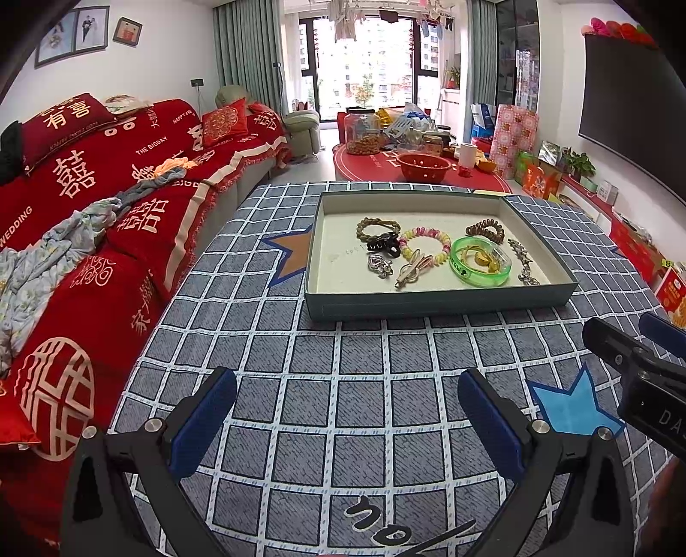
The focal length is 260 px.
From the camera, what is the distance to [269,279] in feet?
0.924

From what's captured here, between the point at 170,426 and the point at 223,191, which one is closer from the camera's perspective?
the point at 170,426

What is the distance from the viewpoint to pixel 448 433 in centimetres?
15.5

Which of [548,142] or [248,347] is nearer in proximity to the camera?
[248,347]

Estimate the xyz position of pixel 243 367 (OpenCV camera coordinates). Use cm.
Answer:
(-8.5, 6.2, 20.3)

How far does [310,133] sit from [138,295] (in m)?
2.144

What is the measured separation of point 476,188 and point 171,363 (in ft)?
3.051

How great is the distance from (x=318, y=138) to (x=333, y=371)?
2.552m

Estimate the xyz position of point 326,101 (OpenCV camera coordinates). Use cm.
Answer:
(-33.0, -331.9, 369.2)

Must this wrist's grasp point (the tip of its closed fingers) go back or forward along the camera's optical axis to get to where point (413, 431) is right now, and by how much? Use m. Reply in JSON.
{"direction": "forward", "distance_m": 0.029}

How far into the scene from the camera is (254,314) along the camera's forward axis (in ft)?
0.807

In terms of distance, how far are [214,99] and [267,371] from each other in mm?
3348

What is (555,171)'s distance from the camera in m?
1.536

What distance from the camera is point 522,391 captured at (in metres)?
0.170

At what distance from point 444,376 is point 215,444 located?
0.595 feet

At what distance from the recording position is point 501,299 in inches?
8.57

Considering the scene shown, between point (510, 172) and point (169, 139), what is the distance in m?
2.951

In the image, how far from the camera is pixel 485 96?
2.262 metres

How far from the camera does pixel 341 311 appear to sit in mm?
224

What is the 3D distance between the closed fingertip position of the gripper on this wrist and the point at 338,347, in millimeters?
85

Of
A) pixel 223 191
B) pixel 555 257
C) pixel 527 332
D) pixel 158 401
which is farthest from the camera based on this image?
pixel 223 191

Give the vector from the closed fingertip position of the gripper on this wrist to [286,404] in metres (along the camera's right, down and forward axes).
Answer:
(-0.044, 0.047, 0.049)

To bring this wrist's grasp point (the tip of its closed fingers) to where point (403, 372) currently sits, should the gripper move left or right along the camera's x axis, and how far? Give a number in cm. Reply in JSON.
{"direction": "right", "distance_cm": 4.4}

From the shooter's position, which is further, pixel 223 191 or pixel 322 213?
pixel 223 191

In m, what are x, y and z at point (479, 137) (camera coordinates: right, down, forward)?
(1.522, -1.774, 2.346)

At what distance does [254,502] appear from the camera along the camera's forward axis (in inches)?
4.91

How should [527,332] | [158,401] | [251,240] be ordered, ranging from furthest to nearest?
1. [251,240]
2. [527,332]
3. [158,401]
